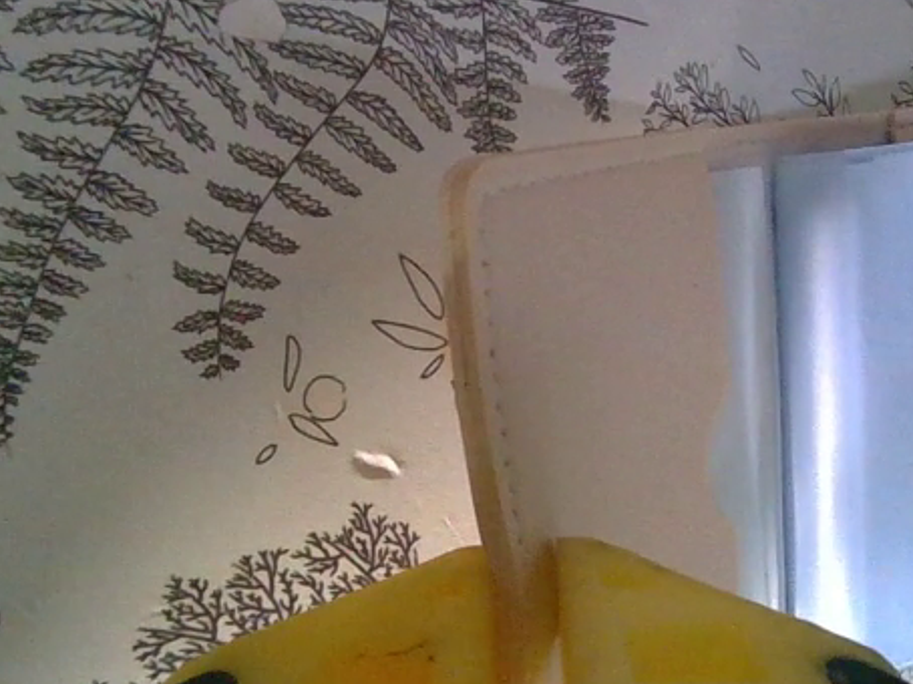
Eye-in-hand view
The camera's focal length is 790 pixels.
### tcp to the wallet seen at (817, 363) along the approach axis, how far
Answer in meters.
Close to 0.048 m.

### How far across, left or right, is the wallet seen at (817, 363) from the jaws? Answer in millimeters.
Probably 51 mm right.

